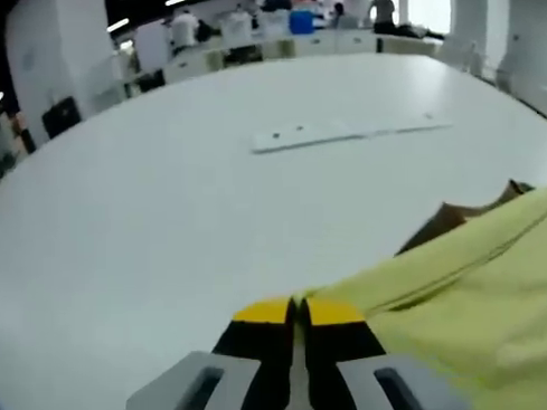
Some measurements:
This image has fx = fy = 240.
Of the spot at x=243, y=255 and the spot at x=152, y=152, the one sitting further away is the spot at x=152, y=152.
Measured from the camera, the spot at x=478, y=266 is one hundred six millimetres away.
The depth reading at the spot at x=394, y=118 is two hundred seventy-eight millimetres.
